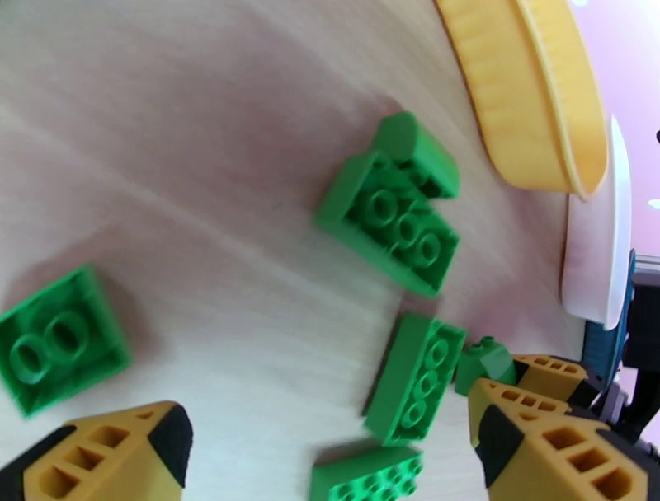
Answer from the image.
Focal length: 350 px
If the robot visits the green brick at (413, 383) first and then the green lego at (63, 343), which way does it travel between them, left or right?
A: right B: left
B
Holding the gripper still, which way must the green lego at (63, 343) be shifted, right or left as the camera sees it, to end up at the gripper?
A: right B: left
A
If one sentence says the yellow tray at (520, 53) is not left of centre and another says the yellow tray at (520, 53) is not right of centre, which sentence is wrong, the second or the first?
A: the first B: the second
B
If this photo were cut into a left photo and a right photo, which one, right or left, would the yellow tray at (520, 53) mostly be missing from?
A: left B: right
A
